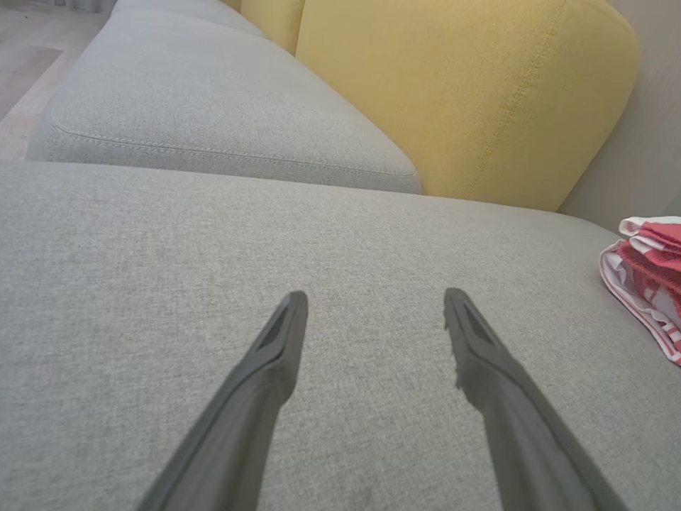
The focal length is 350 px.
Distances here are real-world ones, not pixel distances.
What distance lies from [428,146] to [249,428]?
2.214ft

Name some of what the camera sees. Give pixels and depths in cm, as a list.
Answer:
- big yellow cushion (465,100): 58.4 cm

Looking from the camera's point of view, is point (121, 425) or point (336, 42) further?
point (336, 42)

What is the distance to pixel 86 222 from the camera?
0.213 meters

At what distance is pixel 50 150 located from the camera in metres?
0.404

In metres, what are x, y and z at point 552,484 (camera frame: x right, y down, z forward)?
(0.034, 0.037, 0.050)

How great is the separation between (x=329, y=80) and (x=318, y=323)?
3.444 ft

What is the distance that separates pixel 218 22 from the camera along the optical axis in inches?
53.86

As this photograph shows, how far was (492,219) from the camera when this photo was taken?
1.303 ft

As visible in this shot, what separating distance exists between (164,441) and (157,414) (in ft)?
0.037

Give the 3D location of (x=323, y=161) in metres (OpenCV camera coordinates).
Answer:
(-0.024, -0.138, 0.522)

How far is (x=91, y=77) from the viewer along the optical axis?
508 mm

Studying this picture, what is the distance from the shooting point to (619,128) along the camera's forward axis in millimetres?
632

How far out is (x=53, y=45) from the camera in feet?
5.862

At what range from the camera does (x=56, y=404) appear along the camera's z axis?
126 mm

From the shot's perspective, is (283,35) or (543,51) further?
(283,35)

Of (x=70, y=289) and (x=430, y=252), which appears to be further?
(x=430, y=252)

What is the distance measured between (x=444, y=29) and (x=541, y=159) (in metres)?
0.300
